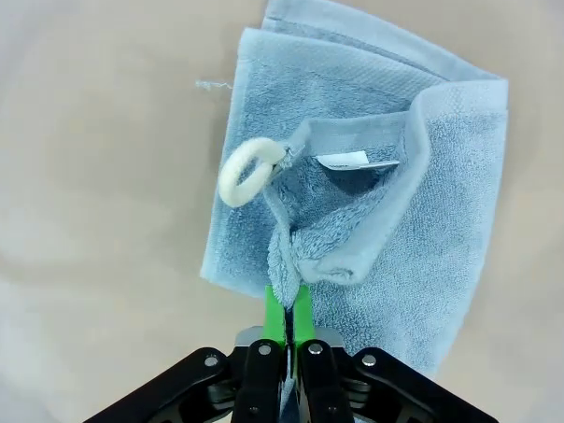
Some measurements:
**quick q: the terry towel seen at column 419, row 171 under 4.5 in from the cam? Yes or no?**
No

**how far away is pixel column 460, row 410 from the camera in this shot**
Approx. 2.9 in

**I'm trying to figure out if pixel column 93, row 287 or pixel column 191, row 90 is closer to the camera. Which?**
Pixel column 191, row 90

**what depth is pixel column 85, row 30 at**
Approx. 6.6 in

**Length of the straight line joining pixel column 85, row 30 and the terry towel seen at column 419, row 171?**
Approx. 8.5 in

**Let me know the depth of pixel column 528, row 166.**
Approx. 7.7 in

